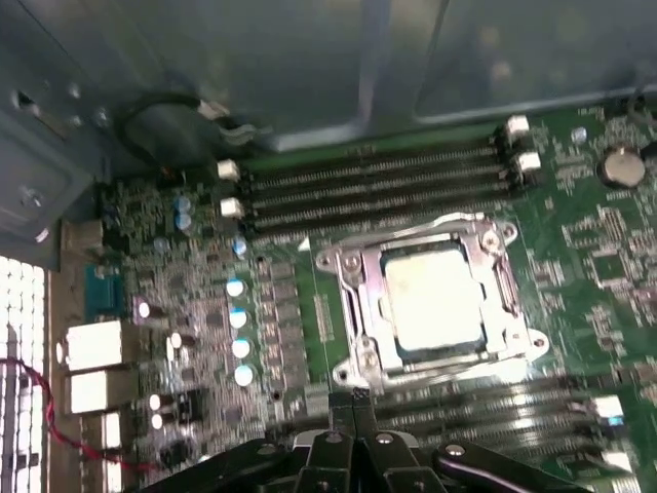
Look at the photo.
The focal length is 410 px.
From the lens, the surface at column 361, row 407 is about 0.141 m away.
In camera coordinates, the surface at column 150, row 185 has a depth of 0.217 m.
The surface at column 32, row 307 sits 0.159 m from the camera.
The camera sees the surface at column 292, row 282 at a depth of 0.199 m.
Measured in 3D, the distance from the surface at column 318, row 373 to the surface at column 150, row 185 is 0.132 m.
